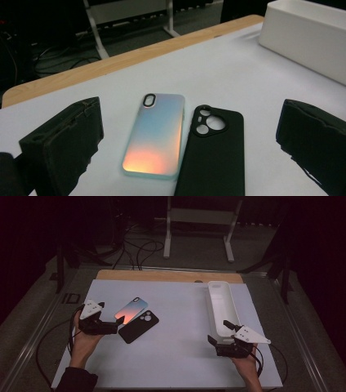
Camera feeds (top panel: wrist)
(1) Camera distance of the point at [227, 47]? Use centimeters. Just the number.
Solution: 45.2
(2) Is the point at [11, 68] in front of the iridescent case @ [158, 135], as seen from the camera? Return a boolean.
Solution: False
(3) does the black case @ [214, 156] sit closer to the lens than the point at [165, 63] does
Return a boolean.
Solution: True
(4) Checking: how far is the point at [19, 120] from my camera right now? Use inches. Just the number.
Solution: 11.3
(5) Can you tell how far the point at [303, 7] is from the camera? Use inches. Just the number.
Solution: 16.4
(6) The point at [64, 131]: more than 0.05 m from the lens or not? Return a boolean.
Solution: True
